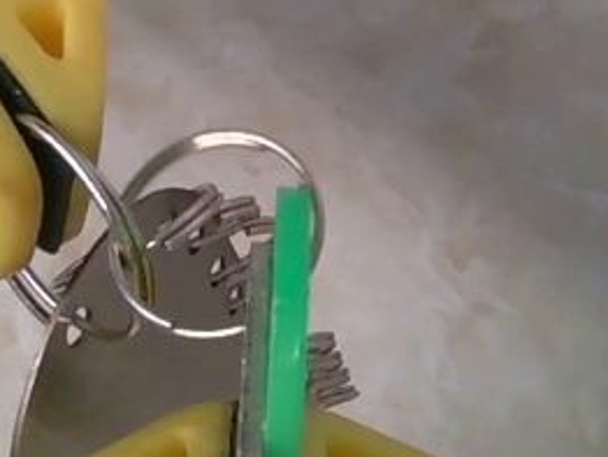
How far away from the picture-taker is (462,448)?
0.30m

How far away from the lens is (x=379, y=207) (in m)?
0.34

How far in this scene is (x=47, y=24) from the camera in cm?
8.5

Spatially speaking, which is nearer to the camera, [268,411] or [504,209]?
[268,411]

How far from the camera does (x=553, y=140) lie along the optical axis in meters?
0.35

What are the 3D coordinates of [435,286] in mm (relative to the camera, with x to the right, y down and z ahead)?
(46, 20, 327)

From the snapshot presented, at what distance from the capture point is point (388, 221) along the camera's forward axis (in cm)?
34.1

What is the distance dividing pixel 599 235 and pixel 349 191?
0.299 feet

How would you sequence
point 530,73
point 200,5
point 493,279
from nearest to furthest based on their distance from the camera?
point 493,279, point 530,73, point 200,5

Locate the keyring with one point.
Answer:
(73,404)

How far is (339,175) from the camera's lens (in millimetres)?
353

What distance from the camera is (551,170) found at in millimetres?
347

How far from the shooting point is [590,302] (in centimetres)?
32.0

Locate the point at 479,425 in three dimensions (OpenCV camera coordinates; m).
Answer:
(0.055, 0.062, 0.303)

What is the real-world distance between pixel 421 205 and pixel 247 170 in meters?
0.07

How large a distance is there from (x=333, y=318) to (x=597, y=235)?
0.10 m

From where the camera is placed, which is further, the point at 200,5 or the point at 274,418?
the point at 200,5

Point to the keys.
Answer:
[277,270]
